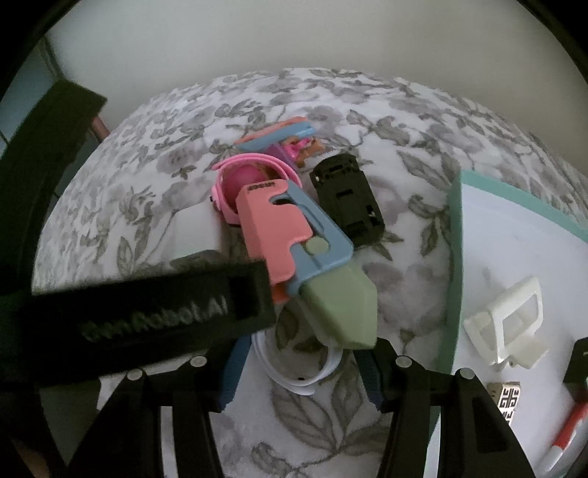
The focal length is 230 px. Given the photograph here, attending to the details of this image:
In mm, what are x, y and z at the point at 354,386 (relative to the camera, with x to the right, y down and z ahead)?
(32, 72, 110)

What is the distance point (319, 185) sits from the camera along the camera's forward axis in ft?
0.482

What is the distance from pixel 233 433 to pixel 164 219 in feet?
0.638

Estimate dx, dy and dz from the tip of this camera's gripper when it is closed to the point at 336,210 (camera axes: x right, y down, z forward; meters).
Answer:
(0.021, -0.065, 0.002)

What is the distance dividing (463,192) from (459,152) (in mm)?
69

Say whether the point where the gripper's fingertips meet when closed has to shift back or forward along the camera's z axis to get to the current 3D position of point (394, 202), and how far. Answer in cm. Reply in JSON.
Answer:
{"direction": "forward", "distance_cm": 2.5}

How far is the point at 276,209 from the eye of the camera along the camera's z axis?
11.4cm

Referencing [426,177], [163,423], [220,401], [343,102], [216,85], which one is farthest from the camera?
[216,85]

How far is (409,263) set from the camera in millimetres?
134

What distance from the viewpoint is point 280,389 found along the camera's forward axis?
11.6 centimetres

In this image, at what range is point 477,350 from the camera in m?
0.098

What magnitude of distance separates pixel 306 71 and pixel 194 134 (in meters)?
0.233

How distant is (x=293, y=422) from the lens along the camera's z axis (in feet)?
0.348

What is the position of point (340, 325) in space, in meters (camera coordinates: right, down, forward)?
(0.016, 0.025, 0.083)

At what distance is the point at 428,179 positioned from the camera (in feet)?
0.515

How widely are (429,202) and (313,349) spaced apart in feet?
0.444

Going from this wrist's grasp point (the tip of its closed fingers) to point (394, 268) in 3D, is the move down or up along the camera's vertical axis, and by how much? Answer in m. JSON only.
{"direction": "up", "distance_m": 0.030}

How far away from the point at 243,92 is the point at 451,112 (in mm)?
325

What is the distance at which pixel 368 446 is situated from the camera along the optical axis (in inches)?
3.60

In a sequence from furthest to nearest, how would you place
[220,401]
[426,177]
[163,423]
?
[426,177] → [163,423] → [220,401]

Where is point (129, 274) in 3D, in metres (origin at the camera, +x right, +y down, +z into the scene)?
(-0.162, 0.014, 0.173)

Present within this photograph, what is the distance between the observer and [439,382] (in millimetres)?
64

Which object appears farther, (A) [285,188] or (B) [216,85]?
(B) [216,85]

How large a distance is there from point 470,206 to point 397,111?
0.153 m

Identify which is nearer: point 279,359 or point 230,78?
point 279,359

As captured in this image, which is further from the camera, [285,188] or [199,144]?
[199,144]

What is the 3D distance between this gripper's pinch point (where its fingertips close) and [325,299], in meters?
0.047
